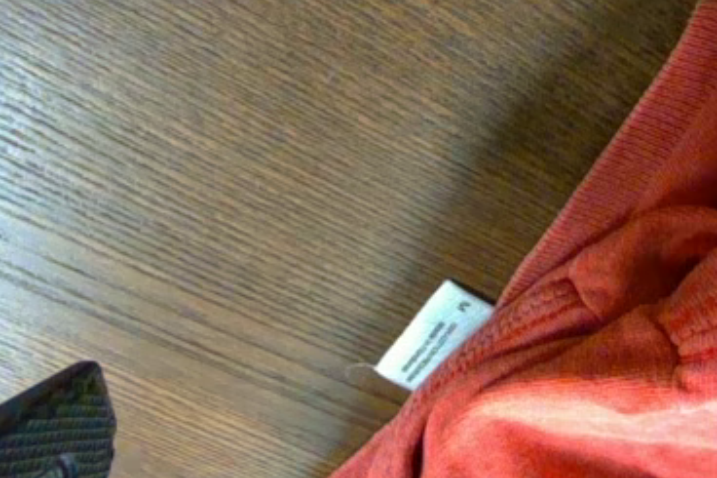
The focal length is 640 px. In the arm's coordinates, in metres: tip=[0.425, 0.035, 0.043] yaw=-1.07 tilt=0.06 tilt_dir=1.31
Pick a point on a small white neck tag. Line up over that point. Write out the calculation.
Small white neck tag: pixel (452, 315)
Where the gripper would land: (430, 225)
Error right in the image ≈ 0.006 m
Error up in the image ≈ -0.024 m
Image right, in the arm's axes = (cos(yaw), sin(yaw)) = (cos(-1.07), sin(-1.07)) = (0.480, -0.877)
Image up, in the arm's axes = (-sin(yaw), cos(yaw)) = (0.877, 0.480)
Move = error right · image right + error up · image up = 0.006 · (0.480, -0.877) + (-0.024) · (0.877, 0.480) = (-0.018, -0.017) m
New position = tip + move = (0.425, 0.035) + (-0.018, -0.017) = (0.407, 0.018) m
Length of the move = √((-0.018)² + (-0.017)²) = 0.025 m
Lined up before the move (within 0.02 m)? 0.025 ≥ 0.02, so no
